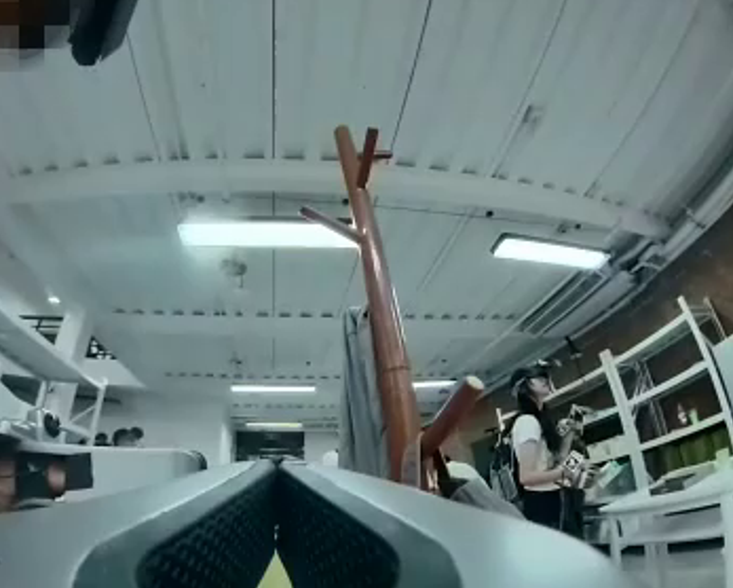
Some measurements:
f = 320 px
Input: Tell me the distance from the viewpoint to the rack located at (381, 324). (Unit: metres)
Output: About 0.352 metres.
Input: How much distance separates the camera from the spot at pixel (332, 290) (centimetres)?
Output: About 302.7 centimetres.
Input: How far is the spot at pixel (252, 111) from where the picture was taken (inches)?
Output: About 58.9 inches.
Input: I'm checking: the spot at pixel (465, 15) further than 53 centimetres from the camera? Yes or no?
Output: Yes.
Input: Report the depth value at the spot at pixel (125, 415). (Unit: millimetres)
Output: About 3897 millimetres.
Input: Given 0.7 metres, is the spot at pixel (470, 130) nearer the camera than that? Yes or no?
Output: No.
